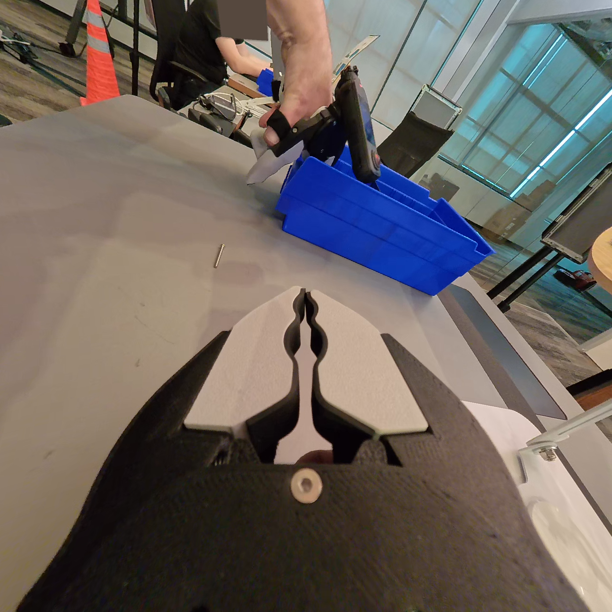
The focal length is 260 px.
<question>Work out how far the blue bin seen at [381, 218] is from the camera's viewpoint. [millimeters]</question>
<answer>320</answer>
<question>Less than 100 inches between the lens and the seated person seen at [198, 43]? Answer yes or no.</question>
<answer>yes</answer>
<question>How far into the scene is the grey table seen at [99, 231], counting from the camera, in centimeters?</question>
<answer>22.0</answer>
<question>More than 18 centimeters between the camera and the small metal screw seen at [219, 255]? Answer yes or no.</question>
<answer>yes</answer>
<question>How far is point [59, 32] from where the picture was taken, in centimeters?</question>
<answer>299.1</answer>
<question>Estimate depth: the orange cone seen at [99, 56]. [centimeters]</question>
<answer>177.5</answer>
